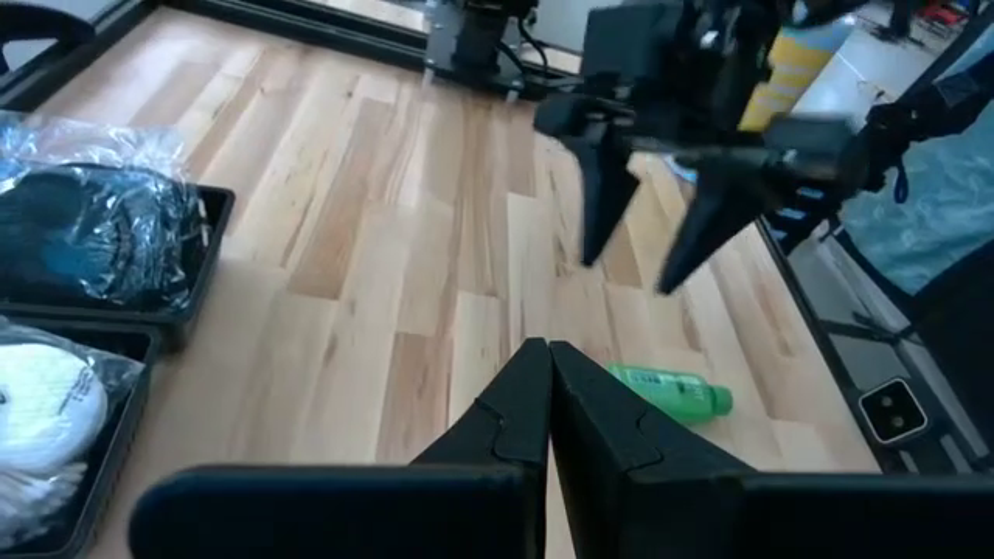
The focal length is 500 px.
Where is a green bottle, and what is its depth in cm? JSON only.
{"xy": [691, 401], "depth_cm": 37.9}
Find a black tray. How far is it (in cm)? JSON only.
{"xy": [129, 340], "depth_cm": 26.4}
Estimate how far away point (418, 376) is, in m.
0.356
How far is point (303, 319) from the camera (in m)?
0.361
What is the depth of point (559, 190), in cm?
55.8
